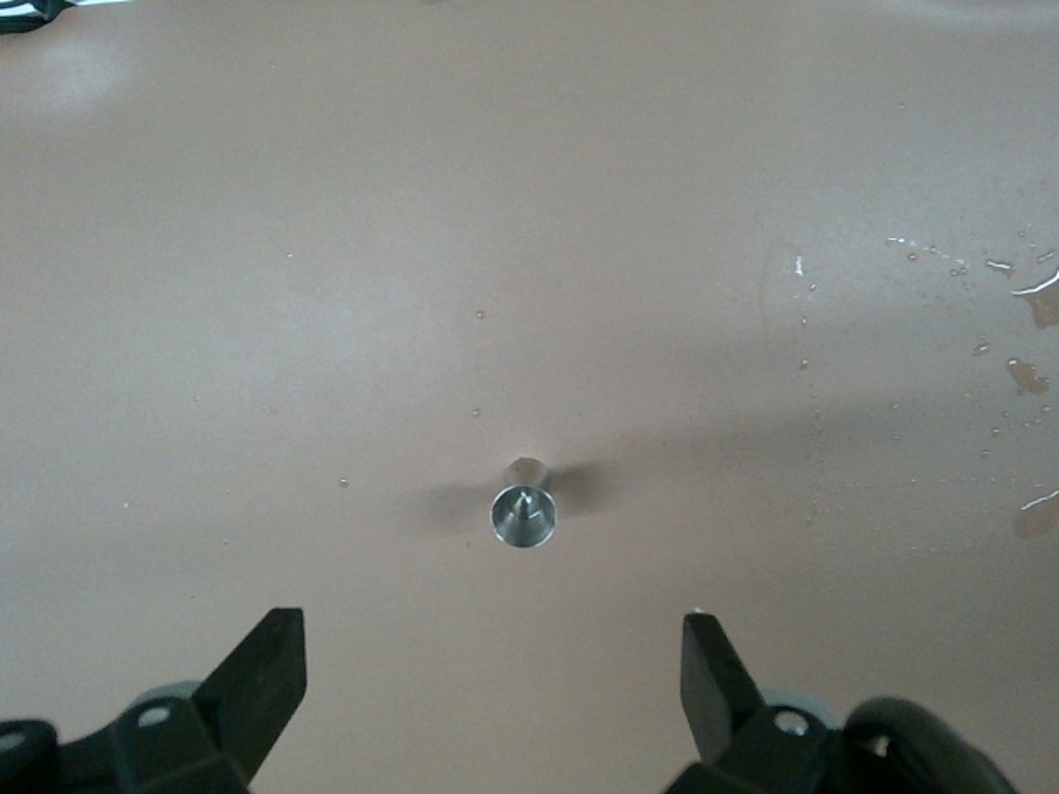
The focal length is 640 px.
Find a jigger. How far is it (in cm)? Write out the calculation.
Pixel: (523, 513)
Edge pixels: (493, 502), (555, 502)
Size in the image = 555 - 493 = 62 px
Real size ~ 4.5 cm
Depth = focal length * real size / size in the image = 640 * 4.5 / 62 = 46.5 cm
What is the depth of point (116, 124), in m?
0.55
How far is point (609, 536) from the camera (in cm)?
58.1
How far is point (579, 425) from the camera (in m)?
0.57
